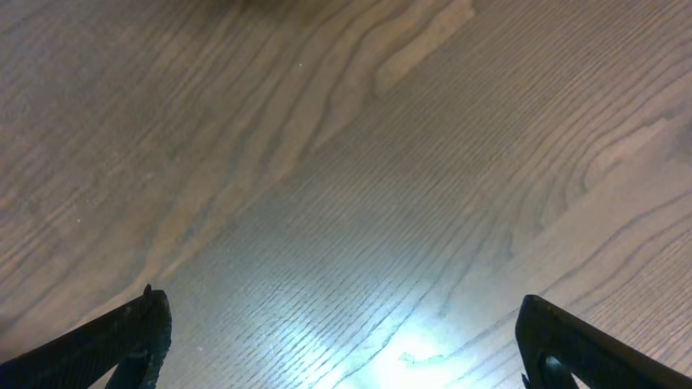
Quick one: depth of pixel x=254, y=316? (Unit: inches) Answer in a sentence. From where the picture was taken, pixel x=254, y=316 is about 11.1 inches away.
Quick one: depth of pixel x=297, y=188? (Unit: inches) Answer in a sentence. From where the picture was taken, pixel x=297, y=188 is about 10.8 inches away.
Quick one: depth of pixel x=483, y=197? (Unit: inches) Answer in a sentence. From where the picture was taken, pixel x=483, y=197 is about 11.4 inches away.
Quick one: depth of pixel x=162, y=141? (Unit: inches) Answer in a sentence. From where the picture was taken, pixel x=162, y=141 is about 10.3 inches away.
